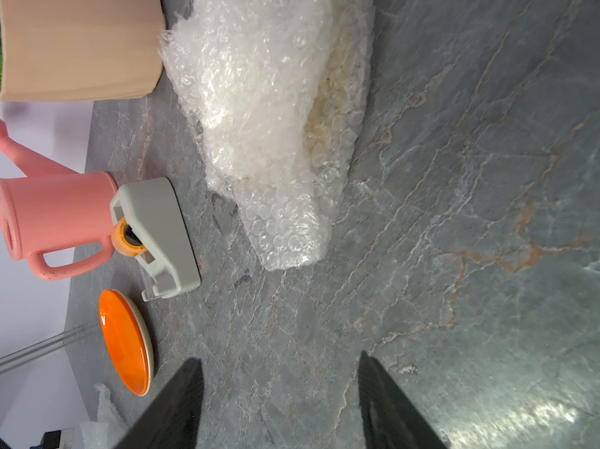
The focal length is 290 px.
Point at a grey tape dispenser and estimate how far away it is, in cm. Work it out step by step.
Pixel: (158, 233)
Opposite edges: (133, 182), (168, 297)
Span in the image = √((168 − 133)² + (297 − 182)²) = 120 px
Physical span ≈ 11.1 cm
Depth = focal length × physical span ÷ span in the image = 290 × 11.1 ÷ 120 = 26.8 cm
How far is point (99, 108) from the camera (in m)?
0.40
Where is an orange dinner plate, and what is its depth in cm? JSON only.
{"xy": [126, 346], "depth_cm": 44.2}
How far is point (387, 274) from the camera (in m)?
0.17
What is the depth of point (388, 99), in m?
0.15
